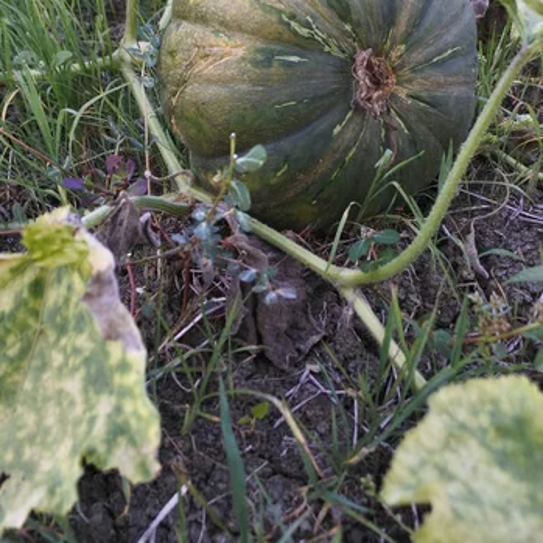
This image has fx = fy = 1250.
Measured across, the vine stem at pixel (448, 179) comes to 12 millimeters.
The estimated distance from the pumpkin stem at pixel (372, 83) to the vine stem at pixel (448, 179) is 133 millimeters.
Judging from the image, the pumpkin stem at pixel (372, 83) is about 58 millimeters long.
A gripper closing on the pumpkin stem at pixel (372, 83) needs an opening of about 33 millimeters.
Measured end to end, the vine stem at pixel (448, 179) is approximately 217 millimeters.
